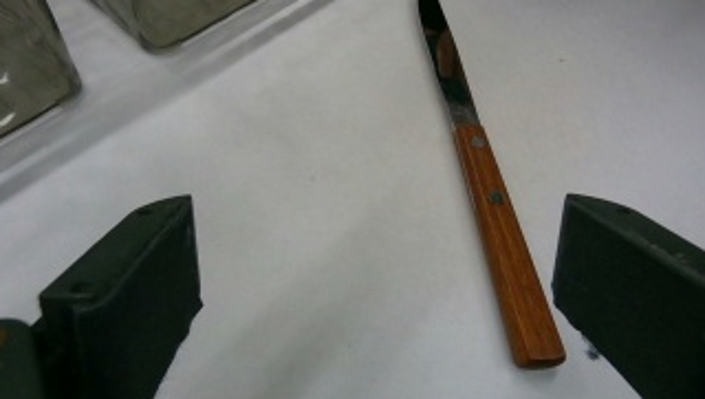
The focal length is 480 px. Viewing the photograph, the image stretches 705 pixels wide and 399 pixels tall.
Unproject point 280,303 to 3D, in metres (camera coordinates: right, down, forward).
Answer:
(-0.025, 0.036, 0.165)

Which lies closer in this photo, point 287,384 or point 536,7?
point 287,384

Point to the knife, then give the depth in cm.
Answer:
(490, 188), 18.9 cm

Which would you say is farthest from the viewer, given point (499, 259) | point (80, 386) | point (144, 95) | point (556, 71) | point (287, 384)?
point (556, 71)

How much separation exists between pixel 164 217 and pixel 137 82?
141 millimetres

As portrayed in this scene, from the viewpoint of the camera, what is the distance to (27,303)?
0.496 ft

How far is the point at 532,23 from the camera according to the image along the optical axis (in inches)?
10.38

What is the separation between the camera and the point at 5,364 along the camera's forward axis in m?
0.056

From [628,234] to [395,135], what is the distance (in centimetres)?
13.7

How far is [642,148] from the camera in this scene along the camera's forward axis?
0.228 m

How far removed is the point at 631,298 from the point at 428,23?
19.6 cm

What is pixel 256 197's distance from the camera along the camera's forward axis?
18.4 cm

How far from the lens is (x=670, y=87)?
25.4 cm

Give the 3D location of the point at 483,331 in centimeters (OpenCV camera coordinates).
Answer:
(4.6, 4.6, 17.0)

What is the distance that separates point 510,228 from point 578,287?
0.090 metres

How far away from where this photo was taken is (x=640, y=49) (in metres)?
0.267

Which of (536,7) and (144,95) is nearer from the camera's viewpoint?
(144,95)

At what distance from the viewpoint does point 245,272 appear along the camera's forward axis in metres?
0.168
